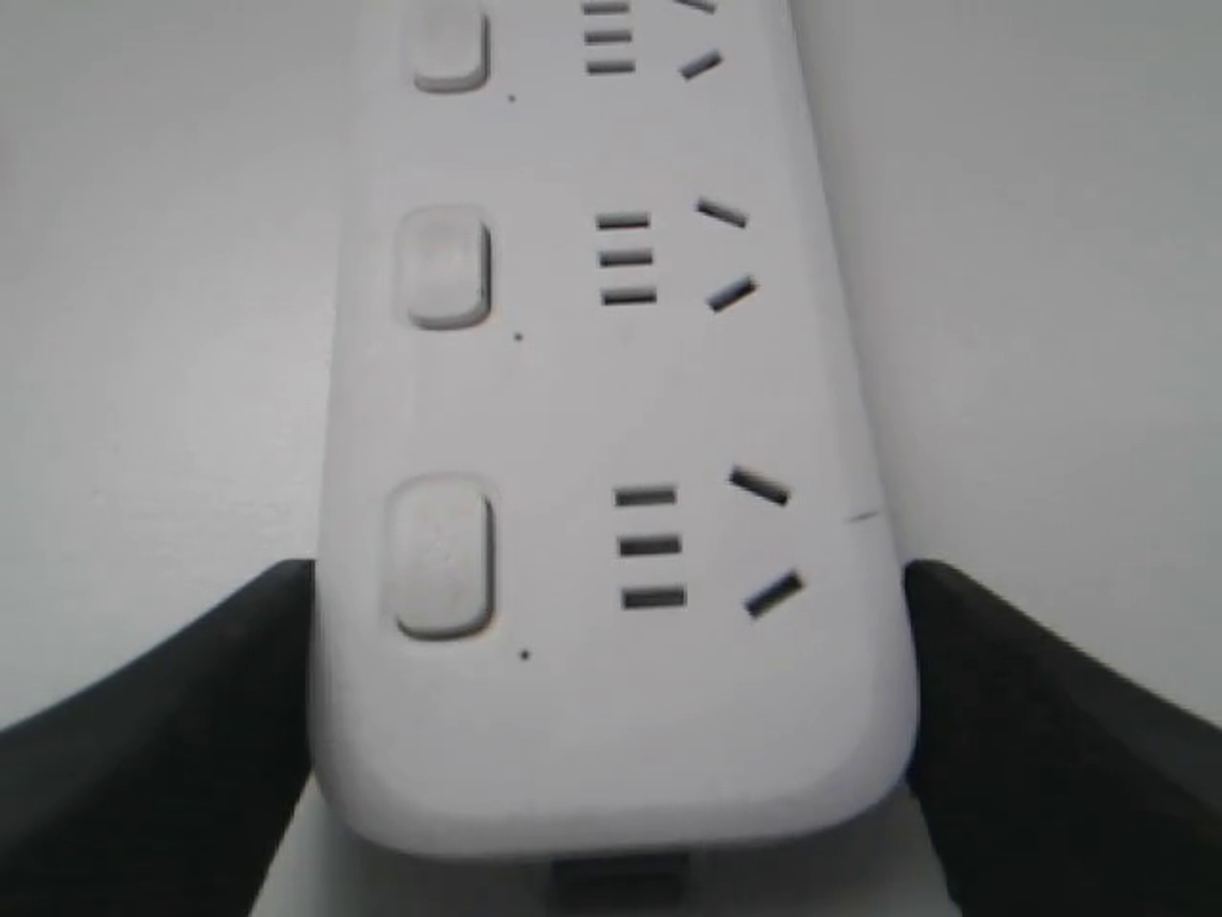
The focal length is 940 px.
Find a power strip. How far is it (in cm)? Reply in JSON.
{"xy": [613, 625], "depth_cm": 10.5}
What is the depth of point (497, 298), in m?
0.12
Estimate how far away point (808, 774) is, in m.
0.10
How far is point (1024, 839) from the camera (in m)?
0.06
